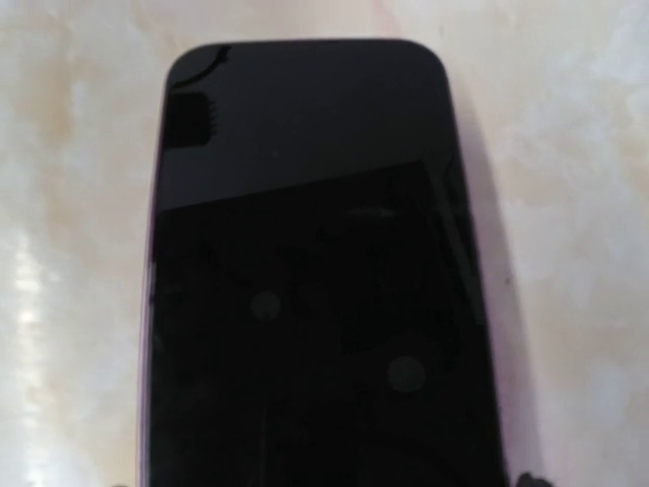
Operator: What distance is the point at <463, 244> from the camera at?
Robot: 10.5 centimeters
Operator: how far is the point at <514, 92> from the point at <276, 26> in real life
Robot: 8.4 centimeters
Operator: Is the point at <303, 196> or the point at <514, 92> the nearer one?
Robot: the point at <303, 196>
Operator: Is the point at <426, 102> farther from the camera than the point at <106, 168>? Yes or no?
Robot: no
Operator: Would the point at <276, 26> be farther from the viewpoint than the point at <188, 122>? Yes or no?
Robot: yes
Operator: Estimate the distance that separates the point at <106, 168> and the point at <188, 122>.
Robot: 4.8 centimeters
